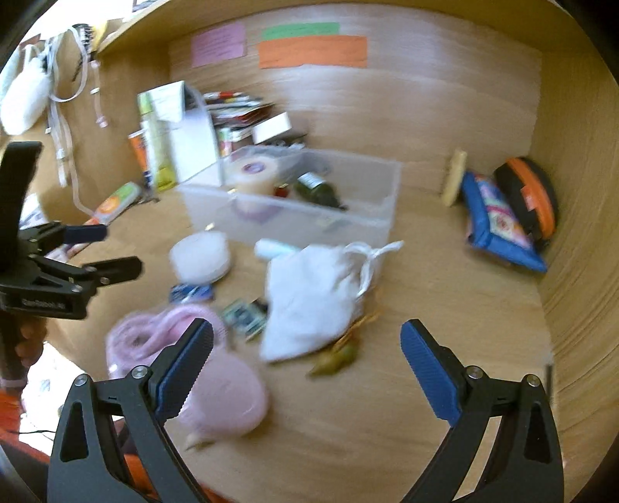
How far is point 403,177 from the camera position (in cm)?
40.5

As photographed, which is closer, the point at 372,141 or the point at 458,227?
the point at 458,227

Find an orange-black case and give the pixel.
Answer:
(529, 197)

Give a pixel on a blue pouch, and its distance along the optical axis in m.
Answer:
(499,221), 0.223 m

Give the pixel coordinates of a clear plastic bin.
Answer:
[309,221]

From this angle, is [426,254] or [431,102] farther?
[431,102]

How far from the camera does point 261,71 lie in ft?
1.168

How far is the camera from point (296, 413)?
150mm

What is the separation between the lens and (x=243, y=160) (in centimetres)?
30.8

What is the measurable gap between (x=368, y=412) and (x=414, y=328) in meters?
0.099

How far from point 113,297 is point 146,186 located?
321 mm

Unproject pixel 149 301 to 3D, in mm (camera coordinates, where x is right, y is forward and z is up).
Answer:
(-175, 224, -50)

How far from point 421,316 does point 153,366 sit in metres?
0.219

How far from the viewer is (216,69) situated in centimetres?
37.2

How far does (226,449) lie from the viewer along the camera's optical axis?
0.124 m

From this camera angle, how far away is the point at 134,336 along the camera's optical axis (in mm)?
169

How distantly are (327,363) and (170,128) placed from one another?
489mm

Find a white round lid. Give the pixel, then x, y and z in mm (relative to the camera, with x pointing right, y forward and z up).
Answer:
(200, 257), at (-106, 227, -1)

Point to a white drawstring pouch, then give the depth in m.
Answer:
(313, 298), 0.171 m

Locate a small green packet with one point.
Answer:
(246,315)

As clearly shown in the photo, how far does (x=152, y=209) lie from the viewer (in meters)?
0.374

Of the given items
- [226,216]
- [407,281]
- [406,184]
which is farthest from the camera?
[406,184]

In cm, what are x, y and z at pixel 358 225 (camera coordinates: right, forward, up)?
(4.5, 19.7, 2.6)
